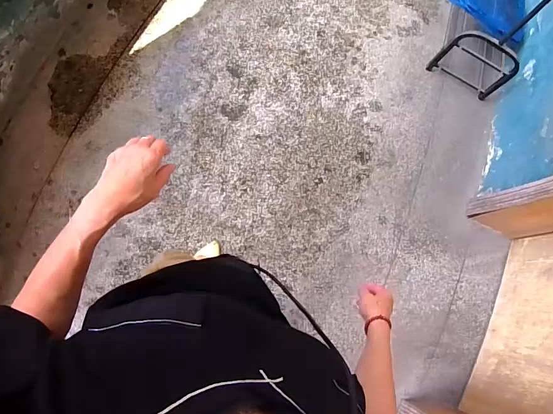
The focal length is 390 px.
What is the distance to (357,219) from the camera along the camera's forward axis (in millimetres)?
1487

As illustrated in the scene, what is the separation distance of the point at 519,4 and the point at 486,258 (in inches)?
52.25

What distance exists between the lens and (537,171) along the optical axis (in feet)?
4.092

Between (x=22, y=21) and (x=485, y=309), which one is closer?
(x=22, y=21)

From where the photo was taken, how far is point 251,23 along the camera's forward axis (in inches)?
61.04

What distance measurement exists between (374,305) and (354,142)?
1.020 m

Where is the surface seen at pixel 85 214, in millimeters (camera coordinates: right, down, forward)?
(-209, 13, 386)

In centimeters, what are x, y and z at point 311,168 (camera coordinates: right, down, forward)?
(13.6, -15.0, 149.3)

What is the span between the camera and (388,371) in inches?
20.81

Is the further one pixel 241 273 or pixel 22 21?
pixel 22 21

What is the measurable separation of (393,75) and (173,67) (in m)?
0.975

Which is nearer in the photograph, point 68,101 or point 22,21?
point 22,21

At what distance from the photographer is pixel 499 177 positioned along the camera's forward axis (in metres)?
1.480

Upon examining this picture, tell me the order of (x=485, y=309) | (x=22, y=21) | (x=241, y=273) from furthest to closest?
(x=485, y=309) → (x=22, y=21) → (x=241, y=273)

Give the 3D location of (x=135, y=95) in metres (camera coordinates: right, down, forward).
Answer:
(-0.567, -0.432, 1.423)

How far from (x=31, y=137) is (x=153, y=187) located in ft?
4.090

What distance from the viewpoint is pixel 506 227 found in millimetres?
1373

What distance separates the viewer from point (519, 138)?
4.552 ft

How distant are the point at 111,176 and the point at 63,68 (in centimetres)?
131.2

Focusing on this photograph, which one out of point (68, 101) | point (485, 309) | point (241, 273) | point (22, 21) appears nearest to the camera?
point (241, 273)

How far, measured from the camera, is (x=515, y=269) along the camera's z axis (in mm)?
1466

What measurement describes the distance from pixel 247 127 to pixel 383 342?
1053 millimetres

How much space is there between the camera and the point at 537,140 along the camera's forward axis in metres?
1.268
